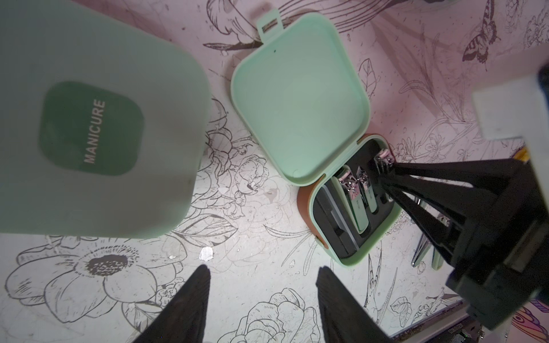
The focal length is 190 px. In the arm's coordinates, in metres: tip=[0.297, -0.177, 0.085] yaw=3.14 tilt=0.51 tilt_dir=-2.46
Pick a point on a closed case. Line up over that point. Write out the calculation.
Closed case: pixel (89, 127)
Going straight down, the gripper lands at: (230, 219)
Gap right in the image ≈ -0.076 m
Gap up in the image ≈ 0.069 m
Image right, in the arm's axes = (cos(yaw), sin(yaw)) = (cos(3.14), sin(3.14)) = (-1.000, 0.002)
Image up, in the arm's axes = (-sin(yaw), cos(yaw)) = (-0.002, -1.000)
Move = gap right × image right + gap up × image up = -0.076 × (-1.000, 0.002) + 0.069 × (-0.002, -1.000) = (0.076, -0.069) m
Target = tip + move = (0.297, -0.177) + (0.076, -0.069) = (0.373, -0.246) m
Length of the move = √(0.076² + (-0.069)²) = 0.103 m
Lined up already (within 0.02 m)? 0.103 ≥ 0.02, so no
